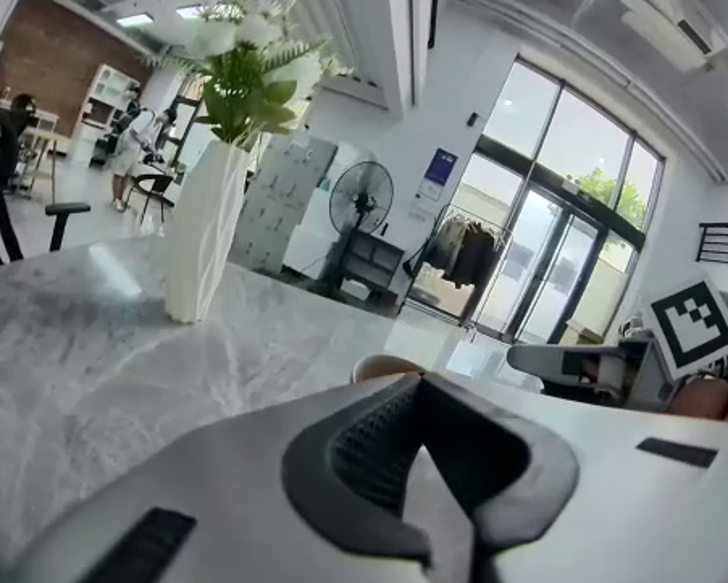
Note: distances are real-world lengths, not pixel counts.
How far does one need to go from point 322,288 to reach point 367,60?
109.25 inches

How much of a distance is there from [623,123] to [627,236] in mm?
2155

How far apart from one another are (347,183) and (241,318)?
2.782 meters

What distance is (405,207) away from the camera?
3.032m

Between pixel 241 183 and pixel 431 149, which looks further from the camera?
pixel 431 149

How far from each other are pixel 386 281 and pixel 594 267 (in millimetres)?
3448

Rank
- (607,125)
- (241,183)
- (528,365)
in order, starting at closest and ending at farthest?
(528,365) → (241,183) → (607,125)

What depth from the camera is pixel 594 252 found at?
282.1 centimetres

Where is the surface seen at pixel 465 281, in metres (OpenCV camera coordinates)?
(1.237, -0.100, 2.817)

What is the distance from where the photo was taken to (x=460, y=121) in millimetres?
2664

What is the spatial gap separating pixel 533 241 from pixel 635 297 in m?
2.211

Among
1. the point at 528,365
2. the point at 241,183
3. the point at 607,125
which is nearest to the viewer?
the point at 528,365

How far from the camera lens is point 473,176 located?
2.988m

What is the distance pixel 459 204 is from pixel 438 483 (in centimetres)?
345.9

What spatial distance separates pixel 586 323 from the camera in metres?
3.098

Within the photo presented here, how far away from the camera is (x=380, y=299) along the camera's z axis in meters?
3.178

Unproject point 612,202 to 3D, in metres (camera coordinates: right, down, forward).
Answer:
(4.042, -1.370, 2.553)

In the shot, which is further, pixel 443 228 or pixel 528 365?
pixel 443 228

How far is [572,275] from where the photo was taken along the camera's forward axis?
3.006m

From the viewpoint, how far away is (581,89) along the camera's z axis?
85.77 inches

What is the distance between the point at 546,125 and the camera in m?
2.552

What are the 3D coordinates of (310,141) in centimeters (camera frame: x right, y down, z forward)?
(-72.9, -182.5, 272.3)

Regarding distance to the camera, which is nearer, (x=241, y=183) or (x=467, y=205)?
(x=241, y=183)
